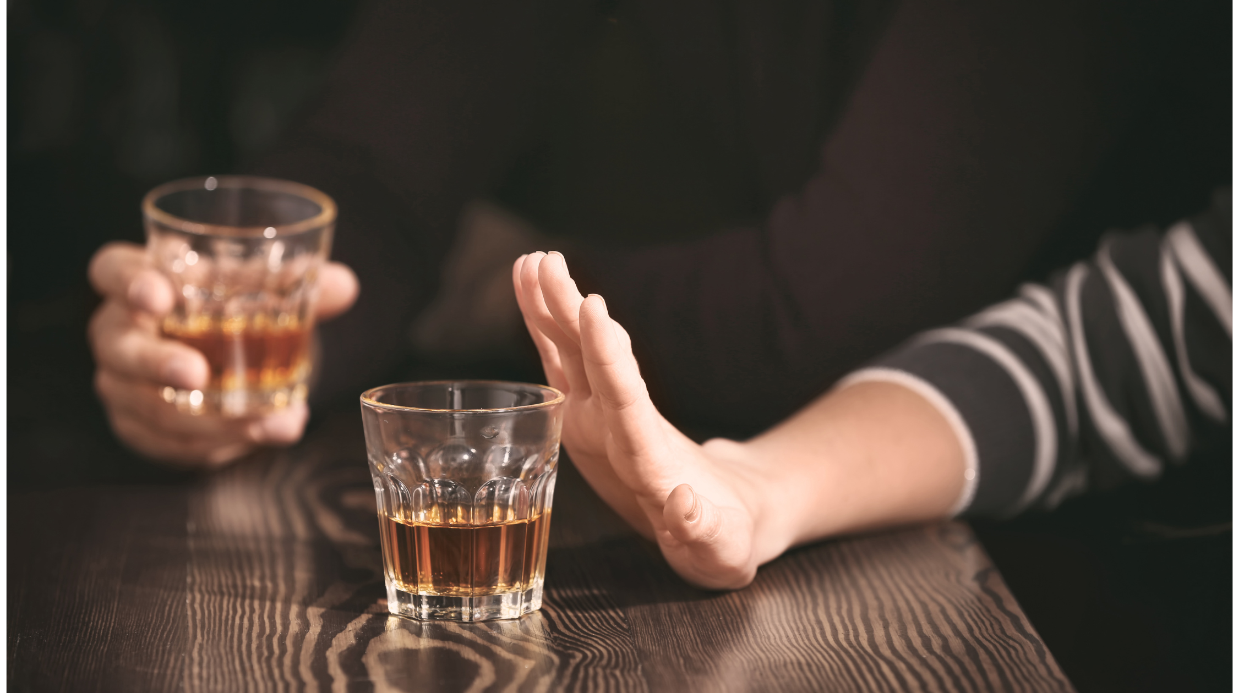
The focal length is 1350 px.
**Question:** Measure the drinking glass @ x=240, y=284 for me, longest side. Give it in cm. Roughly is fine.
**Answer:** Approx. 10 cm

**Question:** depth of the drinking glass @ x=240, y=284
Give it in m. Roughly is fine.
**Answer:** Approx. 0.55 m

